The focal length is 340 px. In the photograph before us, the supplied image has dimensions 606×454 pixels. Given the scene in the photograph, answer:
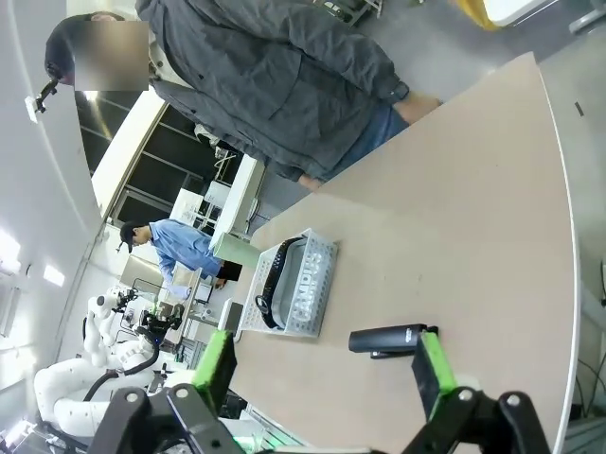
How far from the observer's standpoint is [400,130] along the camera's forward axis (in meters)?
0.76

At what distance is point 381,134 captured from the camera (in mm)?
773

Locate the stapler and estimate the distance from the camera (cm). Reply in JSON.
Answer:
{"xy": [388, 337], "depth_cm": 40.3}

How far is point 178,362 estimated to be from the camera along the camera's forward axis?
2.46m

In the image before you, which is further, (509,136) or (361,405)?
(361,405)

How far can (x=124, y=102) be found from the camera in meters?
5.01

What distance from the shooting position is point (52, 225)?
3.07 meters

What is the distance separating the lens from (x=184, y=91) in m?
0.77

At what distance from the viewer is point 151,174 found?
211.77 inches

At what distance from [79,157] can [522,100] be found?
402.2 centimetres

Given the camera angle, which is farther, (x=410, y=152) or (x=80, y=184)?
(x=80, y=184)

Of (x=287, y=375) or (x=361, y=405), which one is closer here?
(x=361, y=405)

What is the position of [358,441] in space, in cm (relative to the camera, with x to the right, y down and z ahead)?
(7.9, 29.6, 41.9)

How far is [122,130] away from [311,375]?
5.82m

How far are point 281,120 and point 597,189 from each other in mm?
1077

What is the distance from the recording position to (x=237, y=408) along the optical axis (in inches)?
99.44

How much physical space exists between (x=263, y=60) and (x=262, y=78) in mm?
43

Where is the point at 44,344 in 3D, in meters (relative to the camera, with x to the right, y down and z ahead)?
(-3.588, 1.562, 3.615)
